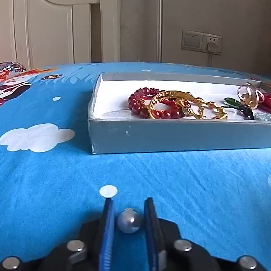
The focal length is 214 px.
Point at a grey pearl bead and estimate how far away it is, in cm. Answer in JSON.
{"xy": [129, 219], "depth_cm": 11.6}
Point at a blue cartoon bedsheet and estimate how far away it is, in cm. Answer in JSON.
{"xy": [26, 188], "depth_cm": 14.8}
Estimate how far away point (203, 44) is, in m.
0.78
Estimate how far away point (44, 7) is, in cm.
73.0
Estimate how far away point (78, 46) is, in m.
0.82
